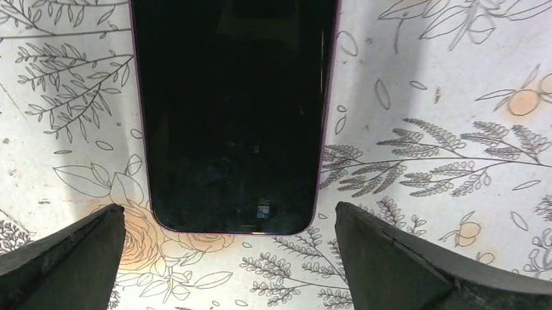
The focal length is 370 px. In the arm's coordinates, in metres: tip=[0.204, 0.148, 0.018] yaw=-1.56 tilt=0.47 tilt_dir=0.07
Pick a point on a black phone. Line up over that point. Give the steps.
Black phone: at (234, 15)
Where the gripper would land: (230, 203)
Gap right in the image ≈ 0.003 m
Gap up in the image ≈ 0.074 m
Image right, in the arm's axes = (cos(yaw), sin(yaw)) = (cos(-1.56), sin(-1.56)) = (0.011, -1.000)
Image up, in the arm's axes = (-sin(yaw), cos(yaw)) = (1.000, 0.011)
Move = gap right · image right + gap up · image up = 0.003 · (0.011, -1.000) + 0.074 · (1.000, 0.011) = (0.074, -0.002) m
New position = tip + move = (0.204, 0.148) + (0.074, -0.002) = (0.278, 0.146) m
Length of the move = √(0.074² + (-0.002)²) = 0.074 m
Lined up before the move (within 0.02 m)? 0.074 ≥ 0.02, so no
